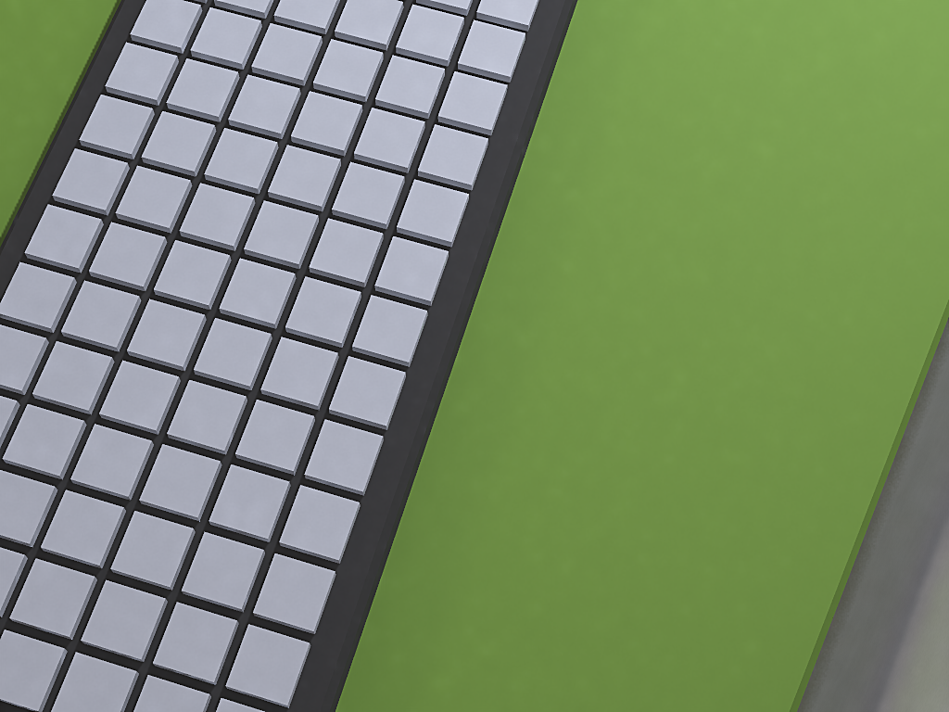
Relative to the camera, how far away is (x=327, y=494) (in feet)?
1.285

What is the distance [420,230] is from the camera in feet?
1.388

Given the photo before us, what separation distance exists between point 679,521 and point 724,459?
0.022 metres

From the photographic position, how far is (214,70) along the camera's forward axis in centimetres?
44.4

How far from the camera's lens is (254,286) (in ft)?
1.364

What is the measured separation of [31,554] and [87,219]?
0.314 feet

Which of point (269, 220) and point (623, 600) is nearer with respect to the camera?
point (623, 600)

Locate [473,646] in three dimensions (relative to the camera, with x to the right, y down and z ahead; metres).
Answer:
(0.000, 0.075, 0.393)

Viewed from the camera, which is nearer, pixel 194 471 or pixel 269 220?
pixel 194 471

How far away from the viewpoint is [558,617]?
0.396m

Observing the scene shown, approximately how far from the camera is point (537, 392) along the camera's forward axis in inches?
16.61

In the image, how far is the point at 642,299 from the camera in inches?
17.08

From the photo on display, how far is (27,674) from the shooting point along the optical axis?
1.221ft

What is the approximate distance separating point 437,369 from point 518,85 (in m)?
0.093

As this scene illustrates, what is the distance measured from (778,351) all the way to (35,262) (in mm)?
208

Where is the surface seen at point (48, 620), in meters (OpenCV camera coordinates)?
(-0.105, 0.065, 0.378)

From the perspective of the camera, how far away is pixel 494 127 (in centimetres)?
44.0

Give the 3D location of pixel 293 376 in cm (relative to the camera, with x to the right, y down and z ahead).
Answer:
(-4.8, 0.6, 40.5)

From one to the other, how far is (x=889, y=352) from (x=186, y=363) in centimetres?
19.4

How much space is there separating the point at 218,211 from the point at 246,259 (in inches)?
0.63
